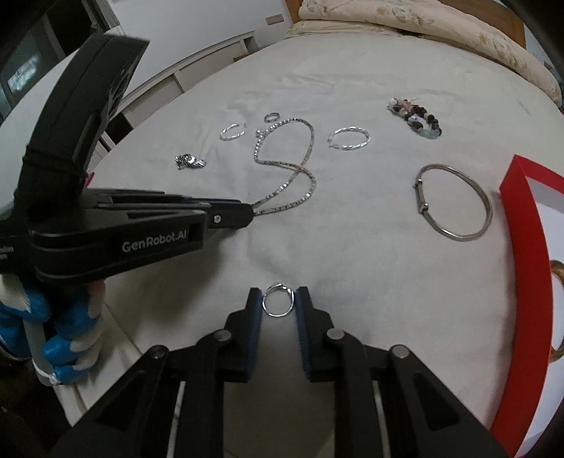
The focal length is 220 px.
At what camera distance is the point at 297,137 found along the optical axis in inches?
7.55

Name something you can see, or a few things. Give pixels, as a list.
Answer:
- small silver ring (279, 314)

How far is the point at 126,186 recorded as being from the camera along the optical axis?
0.898 feet

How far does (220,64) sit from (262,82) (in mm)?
1419

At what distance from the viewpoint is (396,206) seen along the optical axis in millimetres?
121

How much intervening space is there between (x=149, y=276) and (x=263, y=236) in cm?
10.1

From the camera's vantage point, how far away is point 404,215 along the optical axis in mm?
117

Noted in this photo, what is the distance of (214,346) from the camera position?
0.07 m

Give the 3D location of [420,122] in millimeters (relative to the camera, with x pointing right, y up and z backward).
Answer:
(133, 108, -149)

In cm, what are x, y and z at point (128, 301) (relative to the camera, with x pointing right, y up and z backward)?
(-12.6, -5.4, -14.5)

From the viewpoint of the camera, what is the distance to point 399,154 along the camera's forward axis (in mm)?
144

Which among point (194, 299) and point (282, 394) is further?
point (194, 299)

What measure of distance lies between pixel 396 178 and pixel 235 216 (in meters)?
0.12

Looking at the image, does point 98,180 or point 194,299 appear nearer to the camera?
point 194,299

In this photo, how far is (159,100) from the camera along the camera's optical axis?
1.04 metres

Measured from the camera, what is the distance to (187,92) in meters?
0.59

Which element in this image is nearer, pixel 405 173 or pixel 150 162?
pixel 405 173

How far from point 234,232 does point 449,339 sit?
14.9 centimetres
